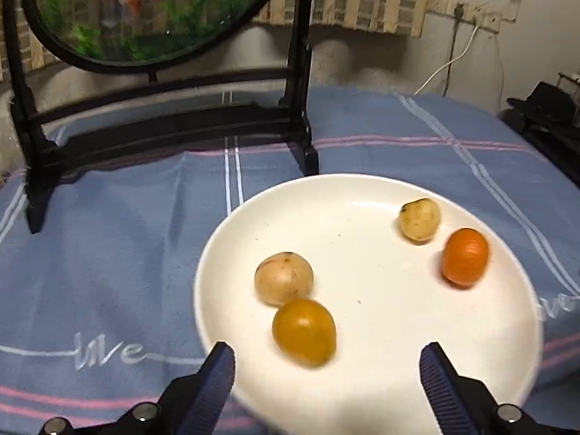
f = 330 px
The way the white plate at pixel 363,406 must go, vertically in the frame, to land at the black stand at pixel 245,123 is up.
The position of the white plate at pixel 363,406, relative to the tan round fruit at pixel 285,276 in the camera's left/right, up/down and forward/back directions, is 50mm right, 78mm down and 32mm back.
The way the smooth yellow-orange fruit at pixel 303,325 must go, vertically in the frame, to land at the black stand at pixel 245,123 is up.
toward the tan round fruit at pixel 285,276, the camera-relative depth direction for the black stand at pixel 245,123: closer
direction to move the black stand at pixel 245,123 to reach the white plate at pixel 363,406, left or right: right
Pushing the smooth yellow-orange fruit at pixel 303,325 to the black stand at pixel 245,123 moves it, in depth from the camera, farther
